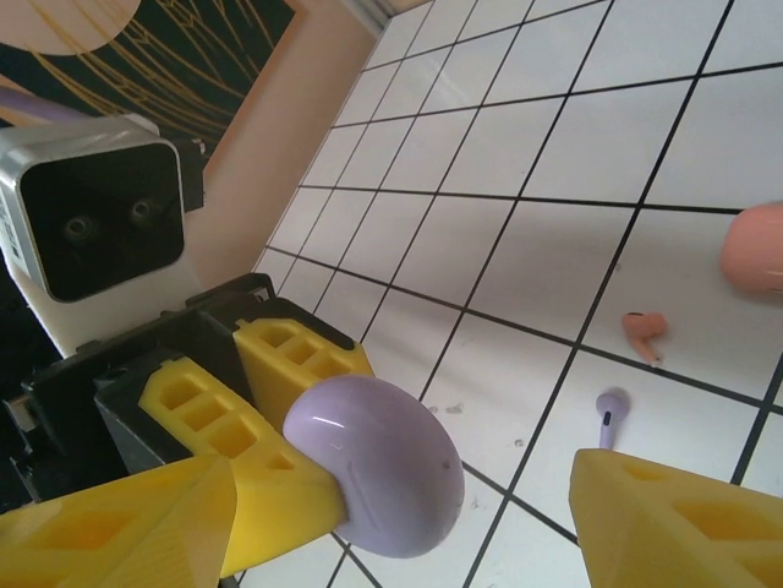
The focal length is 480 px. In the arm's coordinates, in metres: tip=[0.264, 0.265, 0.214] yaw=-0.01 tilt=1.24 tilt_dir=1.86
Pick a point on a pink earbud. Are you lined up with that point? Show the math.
Pink earbud: pixel (645, 333)
Going straight down, the gripper lands at: (704, 586)
Gap right in the picture ≈ 0.019 m (measured parallel to the ground, though from here the point appears left of the landing spot)
Gap up in the picture ≈ 0.117 m
Picture right, in the arm's axes = (cos(yaw), sin(yaw)) = (cos(-0.01), sin(-0.01)) = (1.000, -0.010)
Picture up, in the arm's axes = (-sin(yaw), cos(yaw)) = (0.010, 1.000)
Move = gap right × picture right + gap up × picture up = 0.019 × (1.000, -0.010) + 0.117 × (0.010, 1.000) = (0.020, 0.117) m
New position = tip + move = (0.264, 0.265) + (0.020, 0.117) = (0.284, 0.382) m
Length of the move = √(0.020² + 0.117²) = 0.119 m
Lined up (within 0.02 m)? 0.119 ≥ 0.02, so no
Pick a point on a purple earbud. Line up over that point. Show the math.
Purple earbud: pixel (608, 410)
Going straight down, the gripper lands at: (704, 586)
Gap right in the picture ≈ -0.013 m
Gap up in the picture ≈ 0.082 m
Picture right, in the arm's axes = (cos(yaw), sin(yaw)) = (cos(-0.01), sin(-0.01)) = (1.000, -0.010)
Picture up, in the arm's axes = (-sin(yaw), cos(yaw)) = (0.010, 1.000)
Move = gap right × picture right + gap up × picture up = -0.013 × (1.000, -0.010) + 0.082 × (0.010, 1.000) = (-0.012, 0.082) m
New position = tip + move = (0.264, 0.265) + (-0.012, 0.082) = (0.252, 0.347) m
Length of the move = √((-0.012)² + 0.082²) = 0.083 m
Lined up before the move (within 0.02 m)? 0.083 ≥ 0.02, so no
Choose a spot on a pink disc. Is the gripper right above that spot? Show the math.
Pink disc: pixel (760, 245)
Going straight down, the gripper lands at: (704, 586)
Gap right in the picture ≈ 0.084 m
Gap up in the picture ≈ 0.132 m
Picture right, in the arm's axes = (cos(yaw), sin(yaw)) = (cos(-0.01), sin(-0.01)) = (1.000, -0.010)
Picture up, in the arm's axes = (-sin(yaw), cos(yaw)) = (0.010, 1.000)
Move = gap right × picture right + gap up × picture up = 0.084 × (1.000, -0.010) + 0.132 × (0.010, 1.000) = (0.085, 0.131) m
New position = tip + move = (0.264, 0.265) + (0.085, 0.131) = (0.349, 0.396) m
Length of the move = √(0.085² + 0.131²) = 0.156 m
Lined up (within 0.02 m)? 0.156 ≥ 0.02, so no
